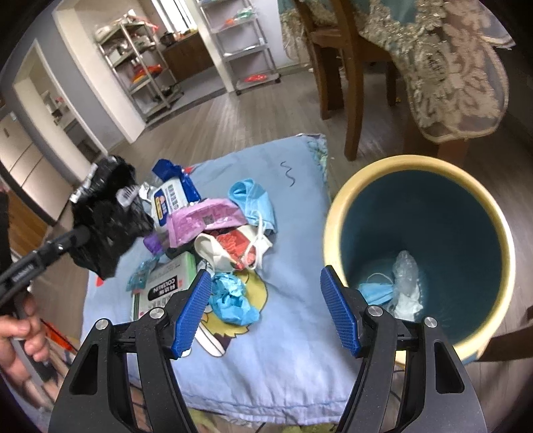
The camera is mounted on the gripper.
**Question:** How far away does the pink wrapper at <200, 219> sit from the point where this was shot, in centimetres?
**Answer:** approx. 25.2 cm

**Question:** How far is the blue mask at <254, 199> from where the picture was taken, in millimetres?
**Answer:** approx. 254 mm

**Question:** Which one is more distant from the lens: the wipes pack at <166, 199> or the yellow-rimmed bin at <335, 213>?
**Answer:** the wipes pack

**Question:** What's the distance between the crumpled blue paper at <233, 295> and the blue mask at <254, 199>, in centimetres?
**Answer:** approx. 12.0 cm

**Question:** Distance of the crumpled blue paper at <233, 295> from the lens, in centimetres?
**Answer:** approx. 19.5 cm

